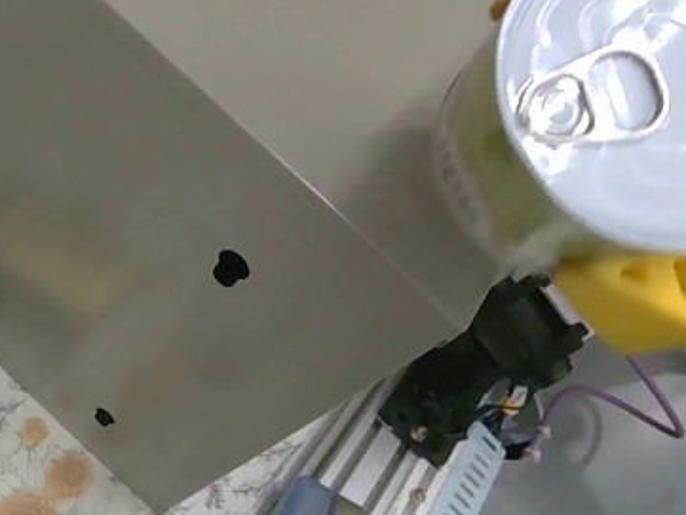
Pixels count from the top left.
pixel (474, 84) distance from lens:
17.5 centimeters
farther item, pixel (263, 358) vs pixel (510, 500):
pixel (510, 500)
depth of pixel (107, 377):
42.3 centimeters
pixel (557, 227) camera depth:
16.8 centimeters
